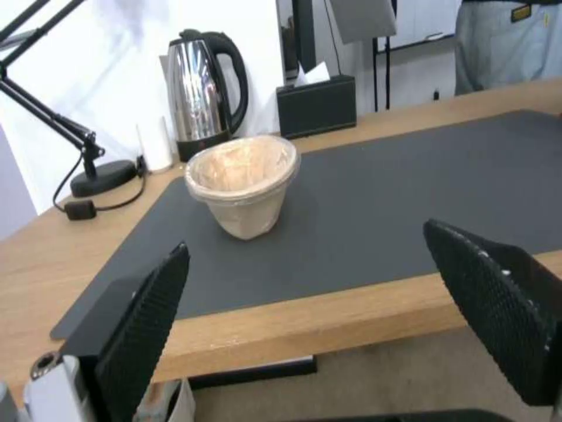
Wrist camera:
Question: Could you check which is nearer to the camera, the point at x=269, y=240 or the point at x=257, y=282?
Answer: Between the point at x=269, y=240 and the point at x=257, y=282, the one more in the foreground is the point at x=257, y=282.

Question: the depth at the point at x=145, y=257 (millimeters)? A rough figure will do.
Answer: The point at x=145, y=257 sits 368 mm from the camera.

Question: is the camera less than 500 mm away from the point at x=381, y=232
Return a boolean.
Answer: true

